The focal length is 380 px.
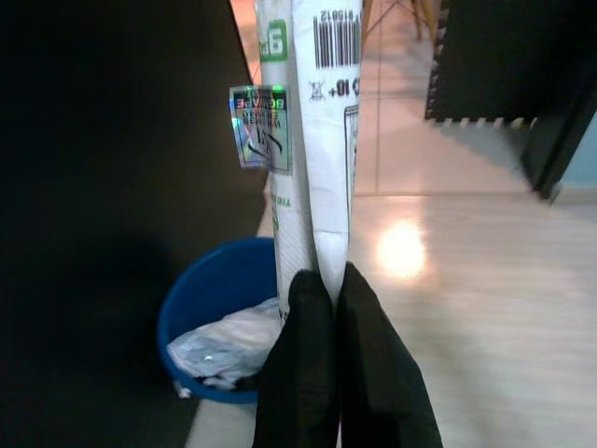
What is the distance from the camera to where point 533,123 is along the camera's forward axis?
1.132m

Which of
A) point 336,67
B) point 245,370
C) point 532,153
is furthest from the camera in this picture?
point 532,153

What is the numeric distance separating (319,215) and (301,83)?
0.029m

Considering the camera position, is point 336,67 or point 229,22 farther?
point 229,22

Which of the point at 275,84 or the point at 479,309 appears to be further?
the point at 479,309

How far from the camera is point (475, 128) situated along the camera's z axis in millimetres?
1189

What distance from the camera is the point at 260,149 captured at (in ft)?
0.370

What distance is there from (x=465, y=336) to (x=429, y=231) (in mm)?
271

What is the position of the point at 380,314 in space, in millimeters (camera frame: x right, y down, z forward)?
(16, 19, 77)

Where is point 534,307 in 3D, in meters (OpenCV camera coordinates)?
(0.506, 0.184, 0.818)

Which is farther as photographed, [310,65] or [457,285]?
[457,285]

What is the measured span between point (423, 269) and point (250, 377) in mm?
495

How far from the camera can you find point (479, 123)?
120.2 cm

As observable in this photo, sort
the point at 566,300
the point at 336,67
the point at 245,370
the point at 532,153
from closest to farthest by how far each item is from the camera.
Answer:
the point at 336,67 < the point at 245,370 < the point at 566,300 < the point at 532,153

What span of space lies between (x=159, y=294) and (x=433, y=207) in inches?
28.57

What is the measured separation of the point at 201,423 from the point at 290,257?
0.764 meters

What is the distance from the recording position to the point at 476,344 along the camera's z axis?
0.793m

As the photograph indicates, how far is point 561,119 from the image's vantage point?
87.5cm

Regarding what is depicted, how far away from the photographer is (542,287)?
83.9 cm

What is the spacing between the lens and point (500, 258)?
89.0cm

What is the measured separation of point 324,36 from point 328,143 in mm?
21

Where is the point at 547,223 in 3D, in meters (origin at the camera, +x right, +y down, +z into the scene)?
(0.609, 0.002, 0.932)

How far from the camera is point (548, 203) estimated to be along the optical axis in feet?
3.175
